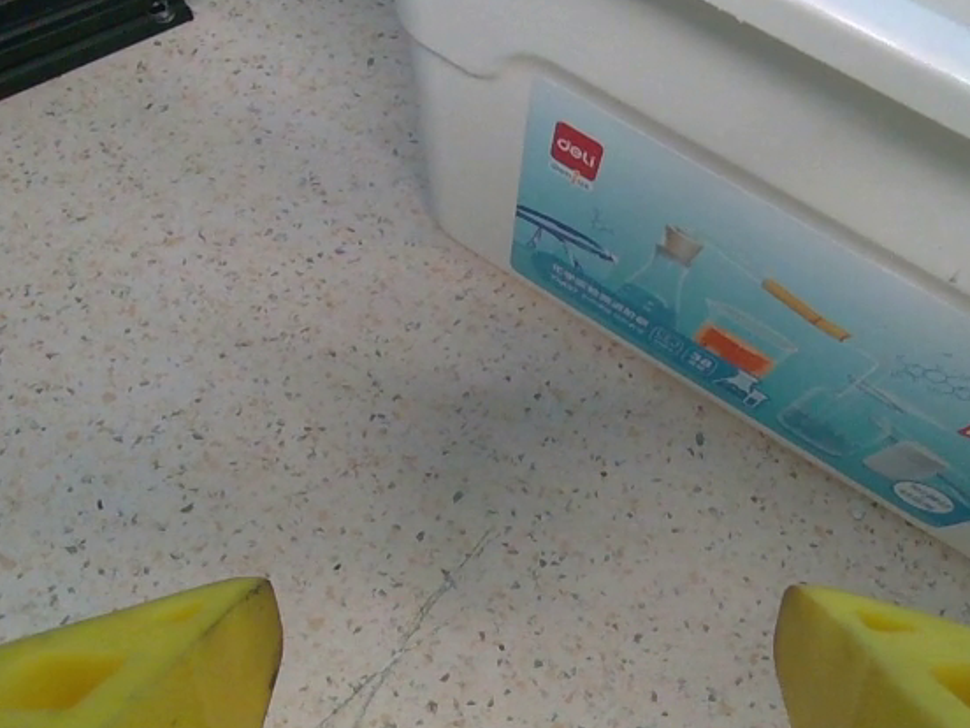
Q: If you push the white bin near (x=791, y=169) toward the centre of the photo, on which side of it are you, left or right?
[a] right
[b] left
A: [a] right
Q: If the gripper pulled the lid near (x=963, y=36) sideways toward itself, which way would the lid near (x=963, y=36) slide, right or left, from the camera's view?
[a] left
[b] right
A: [a] left
